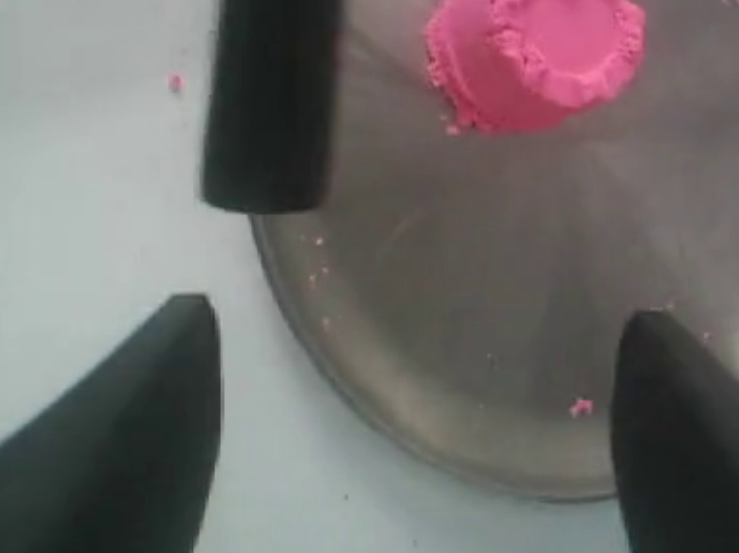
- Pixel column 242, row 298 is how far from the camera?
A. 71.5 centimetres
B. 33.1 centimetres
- B. 33.1 centimetres
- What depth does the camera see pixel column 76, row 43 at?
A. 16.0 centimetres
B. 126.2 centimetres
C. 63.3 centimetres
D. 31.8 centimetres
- D. 31.8 centimetres
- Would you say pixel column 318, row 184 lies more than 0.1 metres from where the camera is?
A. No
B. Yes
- B. Yes
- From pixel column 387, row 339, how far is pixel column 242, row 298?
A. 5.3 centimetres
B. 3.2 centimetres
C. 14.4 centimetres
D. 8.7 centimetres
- A. 5.3 centimetres
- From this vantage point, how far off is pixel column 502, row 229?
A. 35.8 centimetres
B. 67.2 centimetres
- A. 35.8 centimetres
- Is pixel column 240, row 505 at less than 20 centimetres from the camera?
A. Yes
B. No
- B. No
